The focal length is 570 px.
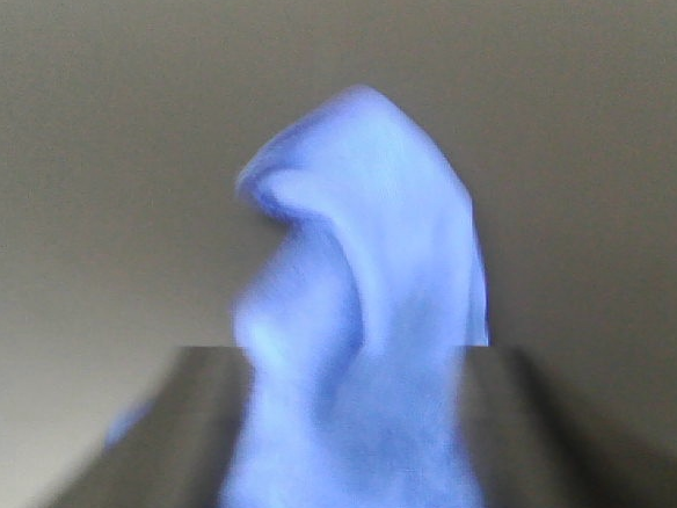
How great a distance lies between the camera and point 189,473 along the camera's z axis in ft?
0.25

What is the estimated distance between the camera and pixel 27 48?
0.31 metres

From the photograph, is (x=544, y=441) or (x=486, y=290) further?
(x=486, y=290)

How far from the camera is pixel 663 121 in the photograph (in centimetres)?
25.2

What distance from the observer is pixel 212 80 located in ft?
0.94

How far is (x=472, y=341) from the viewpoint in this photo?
0.24 meters

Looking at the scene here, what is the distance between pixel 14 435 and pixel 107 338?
4.9 cm

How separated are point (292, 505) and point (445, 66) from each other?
0.20 meters

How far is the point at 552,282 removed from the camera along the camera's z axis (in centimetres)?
23.2

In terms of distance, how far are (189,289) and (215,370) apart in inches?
6.17

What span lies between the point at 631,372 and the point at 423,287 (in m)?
0.08

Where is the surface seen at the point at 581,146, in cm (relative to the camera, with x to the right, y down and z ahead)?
(10.7, -4.8, 25.2)

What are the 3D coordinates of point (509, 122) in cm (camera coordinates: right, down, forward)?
(7.8, -6.0, 26.0)

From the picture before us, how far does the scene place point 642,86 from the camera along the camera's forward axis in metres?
0.26

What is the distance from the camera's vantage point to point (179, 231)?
258 millimetres

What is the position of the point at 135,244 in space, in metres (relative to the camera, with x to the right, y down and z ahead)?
(-0.090, -0.005, 0.258)

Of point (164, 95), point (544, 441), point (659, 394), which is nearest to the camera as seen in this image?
point (544, 441)

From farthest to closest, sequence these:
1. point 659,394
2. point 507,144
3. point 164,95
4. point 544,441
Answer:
point 164,95, point 507,144, point 659,394, point 544,441

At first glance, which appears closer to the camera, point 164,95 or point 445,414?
point 445,414

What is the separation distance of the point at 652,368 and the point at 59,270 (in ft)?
0.81

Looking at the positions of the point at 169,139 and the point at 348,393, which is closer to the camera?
the point at 348,393

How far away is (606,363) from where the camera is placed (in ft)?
0.72

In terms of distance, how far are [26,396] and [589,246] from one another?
9.31 inches
